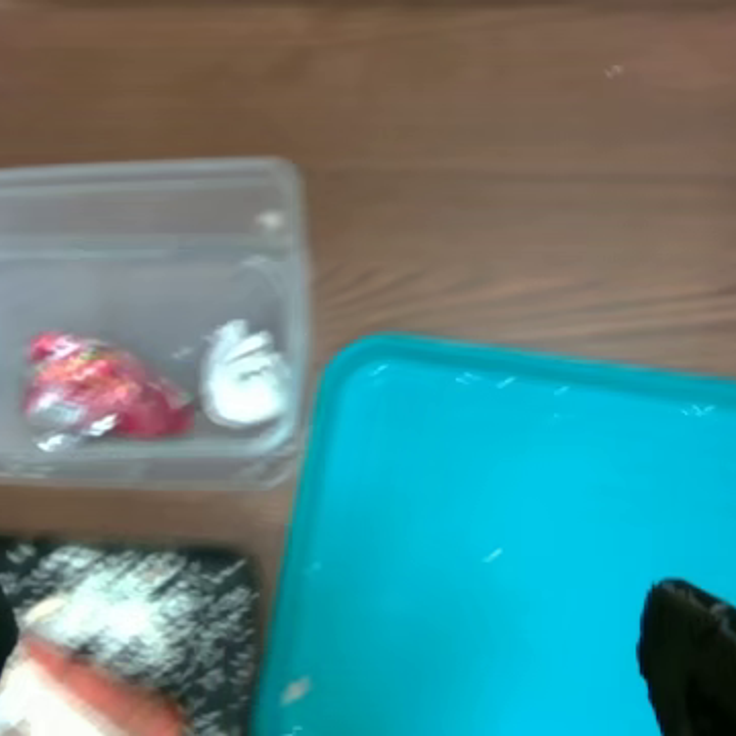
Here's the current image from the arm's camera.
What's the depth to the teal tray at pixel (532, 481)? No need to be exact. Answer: Close to 44 cm.
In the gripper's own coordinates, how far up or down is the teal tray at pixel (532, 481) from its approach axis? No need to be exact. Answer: Go 19 cm down.
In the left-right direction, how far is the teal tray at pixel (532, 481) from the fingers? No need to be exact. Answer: It comes to 14 cm right.
